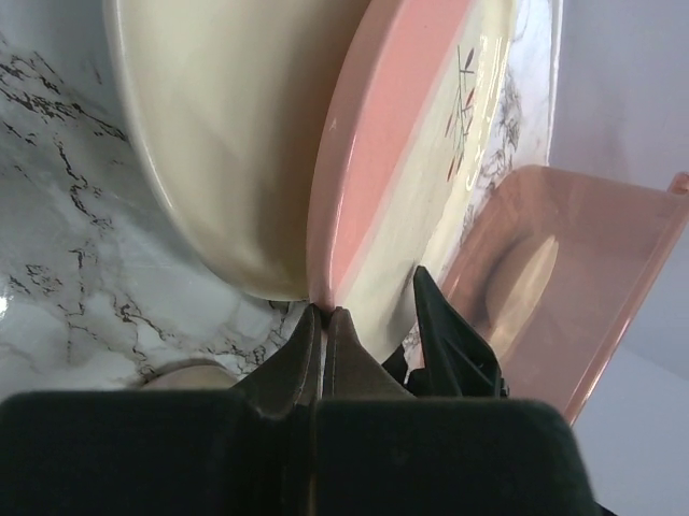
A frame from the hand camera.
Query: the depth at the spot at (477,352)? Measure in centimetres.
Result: It's 25.6 centimetres away.
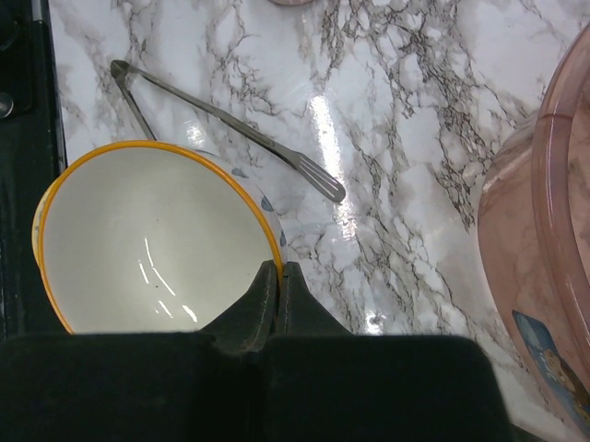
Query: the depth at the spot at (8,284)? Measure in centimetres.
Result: It's 36.2 centimetres away.
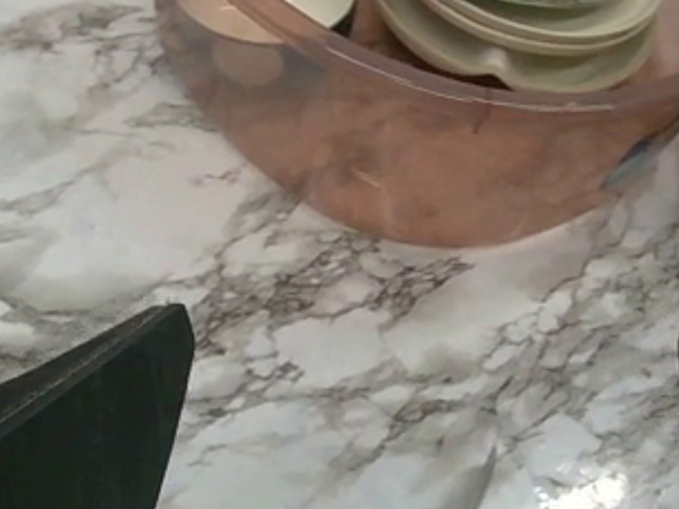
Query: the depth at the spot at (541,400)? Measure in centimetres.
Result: It's 47.1 centimetres away.
